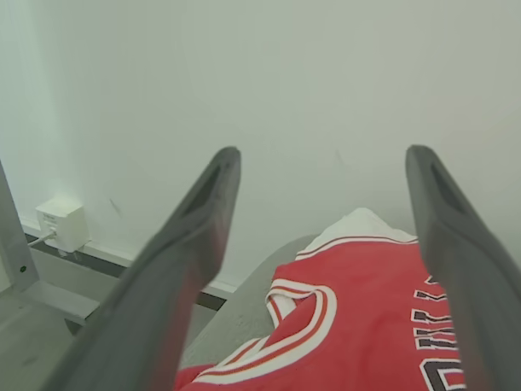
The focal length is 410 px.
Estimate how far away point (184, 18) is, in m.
0.635
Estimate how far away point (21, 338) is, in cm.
76.7
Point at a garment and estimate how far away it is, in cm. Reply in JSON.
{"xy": [350, 374], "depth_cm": 25.6}
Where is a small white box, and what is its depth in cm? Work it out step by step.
Location: (62, 220)
Endpoints: (56, 197), (69, 252)
Size in the image = √((69 − 56)² + (252 − 197)²) = 57 px
True size ≈ 12.3 cm
Distance from the camera = focal length × true size ÷ size in the image = 410 × 12.3 ÷ 57 = 88.5 cm
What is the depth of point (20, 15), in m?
0.769
